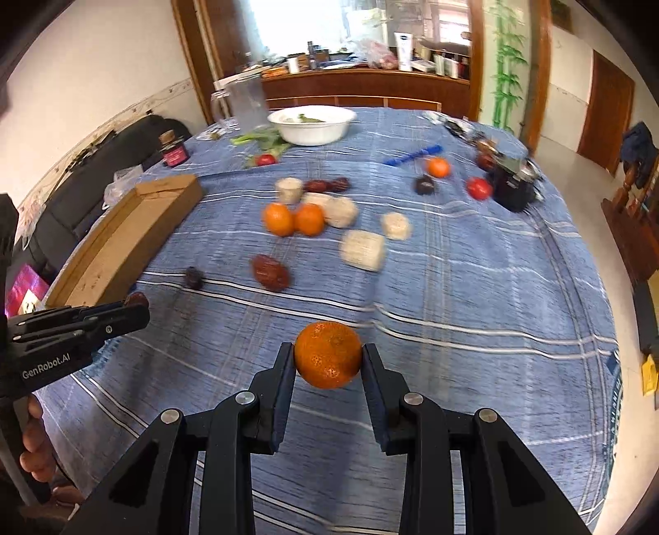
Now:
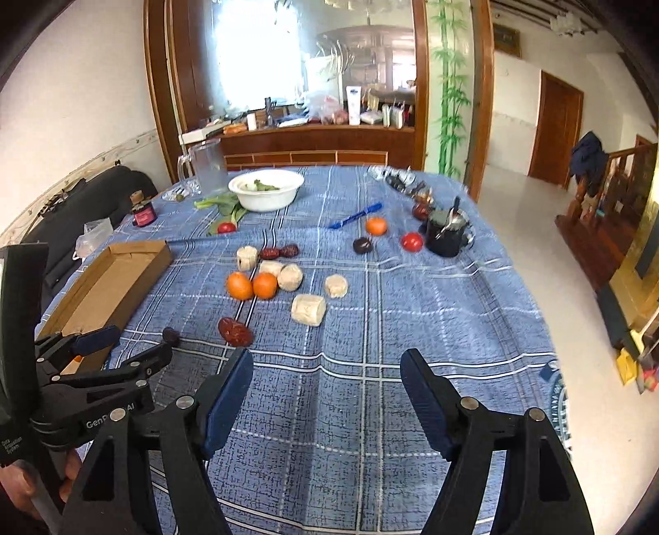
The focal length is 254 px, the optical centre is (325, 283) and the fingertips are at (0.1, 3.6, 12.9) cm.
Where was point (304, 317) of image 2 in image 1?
[355, 258]
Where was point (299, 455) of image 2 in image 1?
[338, 436]
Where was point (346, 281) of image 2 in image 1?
[407, 221]
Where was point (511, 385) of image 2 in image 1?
[580, 371]
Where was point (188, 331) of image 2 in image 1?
[214, 271]
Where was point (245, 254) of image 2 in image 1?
[287, 185]
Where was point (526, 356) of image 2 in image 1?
[597, 339]
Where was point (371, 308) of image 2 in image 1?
[435, 255]
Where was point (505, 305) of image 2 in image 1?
[576, 276]
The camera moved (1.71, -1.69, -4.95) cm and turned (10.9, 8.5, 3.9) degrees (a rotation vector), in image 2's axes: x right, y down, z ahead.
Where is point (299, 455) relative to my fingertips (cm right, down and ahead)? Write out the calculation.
Same point in image 1: (338, 436)
Lens distortion: too large to triangulate
Depth: about 17.0 cm
Right of the camera: about -2.1 cm
Down from the camera: about 13.9 cm
Offset = (right, down, depth) - fingertips = (-2.1, 13.9, 17.0) - (0.1, 3.6, 12.9) = (-2.2, 10.3, 4.1) cm
Would closing now pinch that exact spot? no
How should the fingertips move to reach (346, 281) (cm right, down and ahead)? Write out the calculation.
Same point in image 1: (407, 221)
Lens distortion: too large to triangulate
Depth: about 30.2 cm
Right of the camera = (x - centre x) * depth / focal length = (346 - 325) * 30.2 / 254 = 2.5 cm
Down from the camera = (y - centre y) * depth / focal length = (281 - 283) * 30.2 / 254 = -0.2 cm
Offset = (right, down, depth) - fingertips = (2.5, -0.2, 30.2) - (0.1, 3.6, 12.9) = (2.4, -3.8, 17.3) cm
Would closing now pinch that exact spot? no
